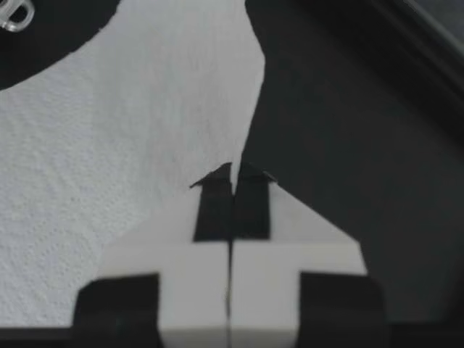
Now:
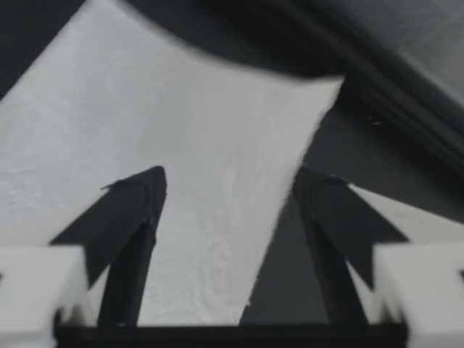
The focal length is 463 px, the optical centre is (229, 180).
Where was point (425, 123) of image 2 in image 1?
[407, 51]
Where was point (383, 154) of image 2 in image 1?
[370, 77]
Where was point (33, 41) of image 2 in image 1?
out of view
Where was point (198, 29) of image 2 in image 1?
out of view
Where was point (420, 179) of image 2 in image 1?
[402, 102]
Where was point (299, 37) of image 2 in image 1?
out of view
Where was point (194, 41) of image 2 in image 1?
out of view
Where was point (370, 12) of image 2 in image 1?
out of view
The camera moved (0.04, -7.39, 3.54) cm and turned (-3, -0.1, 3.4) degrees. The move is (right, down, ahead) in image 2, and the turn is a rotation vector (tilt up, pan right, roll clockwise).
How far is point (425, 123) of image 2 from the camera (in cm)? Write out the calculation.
Match in image 1: (407, 51)
Lens distortion: small
Without the rotation = (407, 51) rotated by (3, 0.1, -3.4) degrees = (402, 14)
Shift in y = 14 - 123 = -109 px
Pixels from centre = 14 - 180 = -166 px
Depth = (focal length · move down - pixels from centre · move ahead) / shift = (463 · (-7.39) - (-166) · 3.54) / (-109) = (-3421.57 - (-587.64)) / (-109) = -2833.93 / (-109) = 26.0 cm
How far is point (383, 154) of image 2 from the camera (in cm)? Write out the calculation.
Match in image 1: (370, 77)
Lens distortion: small
Without the rotation = (370, 77) rotated by (3, 0.1, -3.4) degrees = (366, 43)
Shift in y = 43 - 154 = -111 px
Pixels from centre = 43 - 180 = -137 px
Depth = (focal length · move down - pixels from centre · move ahead) / shift = (463 · (-7.39) - (-137) · 3.54) / (-111) = (-3421.57 - (-484.98)) / (-111) = -2936.59 / (-111) = 26.5 cm
